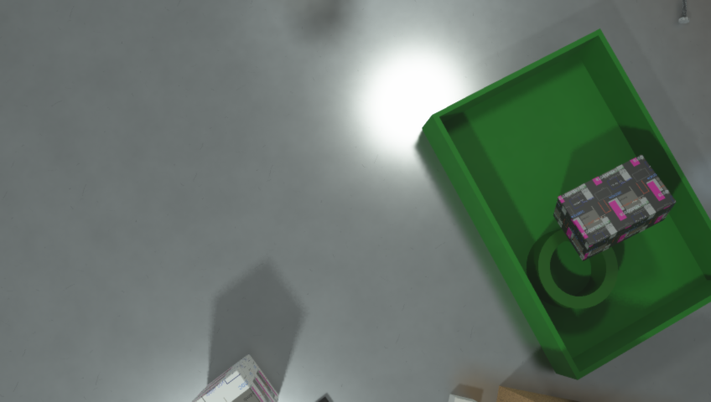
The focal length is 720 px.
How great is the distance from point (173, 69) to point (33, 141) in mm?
205

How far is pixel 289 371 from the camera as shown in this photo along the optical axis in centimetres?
93.4

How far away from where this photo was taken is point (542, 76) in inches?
39.92

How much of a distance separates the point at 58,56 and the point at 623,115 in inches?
30.50

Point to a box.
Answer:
(613, 207)

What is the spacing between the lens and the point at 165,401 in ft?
3.006

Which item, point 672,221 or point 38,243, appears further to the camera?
point 672,221

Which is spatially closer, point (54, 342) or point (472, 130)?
point (54, 342)

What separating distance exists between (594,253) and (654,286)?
0.470 feet

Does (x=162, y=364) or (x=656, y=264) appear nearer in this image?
(x=162, y=364)

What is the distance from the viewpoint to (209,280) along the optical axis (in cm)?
94.1

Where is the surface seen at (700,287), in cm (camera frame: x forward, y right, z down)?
(97.6, 47.1, 11.8)

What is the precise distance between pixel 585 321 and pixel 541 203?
0.170m

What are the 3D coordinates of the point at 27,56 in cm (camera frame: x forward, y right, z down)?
(95.8, -43.9, -19.4)

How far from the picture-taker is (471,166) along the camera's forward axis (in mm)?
988

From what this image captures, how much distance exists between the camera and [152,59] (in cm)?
97.2

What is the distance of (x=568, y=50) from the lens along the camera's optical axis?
94.5 centimetres

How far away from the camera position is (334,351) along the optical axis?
0.943 m
